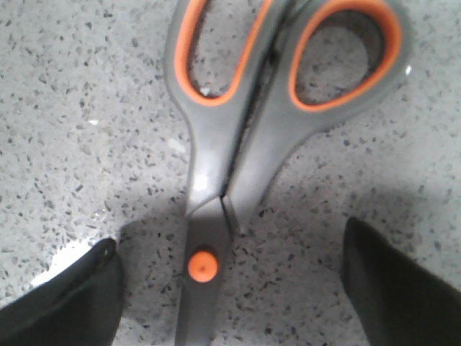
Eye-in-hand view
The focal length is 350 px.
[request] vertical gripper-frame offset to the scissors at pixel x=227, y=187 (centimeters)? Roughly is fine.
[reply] 2 centimetres up
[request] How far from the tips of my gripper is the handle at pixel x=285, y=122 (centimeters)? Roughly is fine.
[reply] 5 centimetres
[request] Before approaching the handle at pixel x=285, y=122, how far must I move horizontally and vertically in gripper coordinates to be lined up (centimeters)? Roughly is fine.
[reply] 2 centimetres right, 4 centimetres up
